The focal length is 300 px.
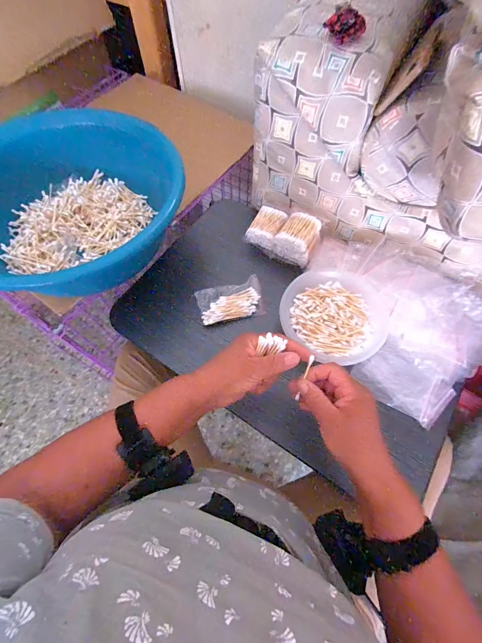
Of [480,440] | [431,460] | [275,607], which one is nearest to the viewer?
[275,607]

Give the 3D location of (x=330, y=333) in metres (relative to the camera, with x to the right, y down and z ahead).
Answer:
(0.144, 0.019, 0.483)

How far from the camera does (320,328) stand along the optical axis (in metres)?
0.49

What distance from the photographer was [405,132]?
408 millimetres

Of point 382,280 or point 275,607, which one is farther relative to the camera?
point 382,280

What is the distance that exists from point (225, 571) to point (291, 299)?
0.37 meters

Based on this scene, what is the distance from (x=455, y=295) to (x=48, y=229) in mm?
728

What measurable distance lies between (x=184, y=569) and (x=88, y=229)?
58.2 centimetres

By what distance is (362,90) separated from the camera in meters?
0.39

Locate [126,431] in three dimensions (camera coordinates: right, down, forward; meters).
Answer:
(-0.124, 0.119, 0.326)

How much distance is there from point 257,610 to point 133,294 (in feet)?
1.67

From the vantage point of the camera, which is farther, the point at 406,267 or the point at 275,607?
the point at 406,267

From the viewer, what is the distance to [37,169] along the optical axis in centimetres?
58.7

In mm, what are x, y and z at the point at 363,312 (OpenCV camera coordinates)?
(208, -15, 509)

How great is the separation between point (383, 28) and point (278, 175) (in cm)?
23.8

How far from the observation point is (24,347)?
1.01 meters

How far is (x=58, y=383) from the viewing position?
97.1 centimetres

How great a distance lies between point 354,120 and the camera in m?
0.42

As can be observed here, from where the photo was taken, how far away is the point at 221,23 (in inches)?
26.67

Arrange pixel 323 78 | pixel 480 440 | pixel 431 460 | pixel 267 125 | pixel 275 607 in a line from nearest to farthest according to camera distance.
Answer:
pixel 275 607 → pixel 323 78 → pixel 431 460 → pixel 267 125 → pixel 480 440

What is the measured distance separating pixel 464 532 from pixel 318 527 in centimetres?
41.6

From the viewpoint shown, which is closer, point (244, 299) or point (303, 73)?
point (303, 73)

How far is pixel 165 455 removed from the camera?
34.3 centimetres
